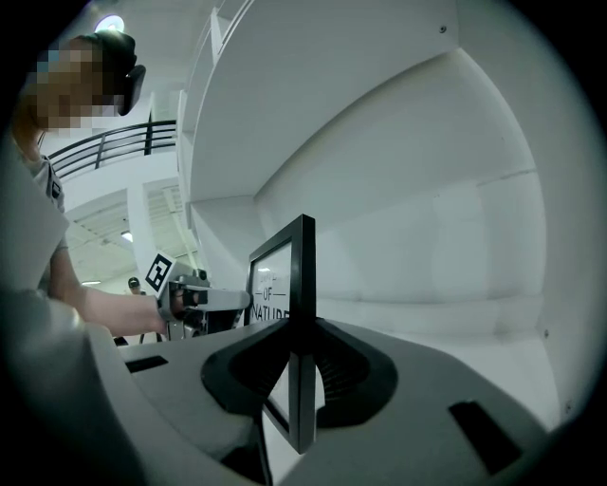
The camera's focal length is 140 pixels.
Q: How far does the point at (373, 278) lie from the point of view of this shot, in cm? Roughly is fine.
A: 49 cm, roughly.
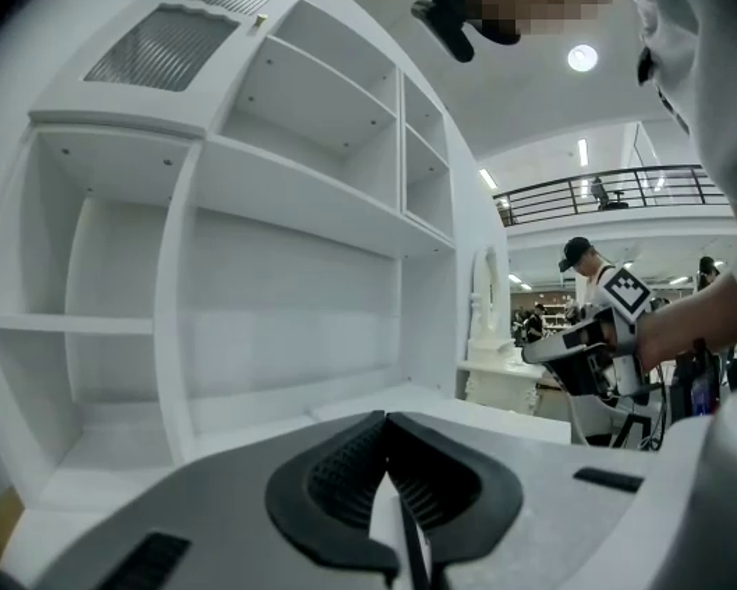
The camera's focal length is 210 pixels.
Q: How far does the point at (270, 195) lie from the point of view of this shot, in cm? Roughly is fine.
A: 39 cm, roughly.
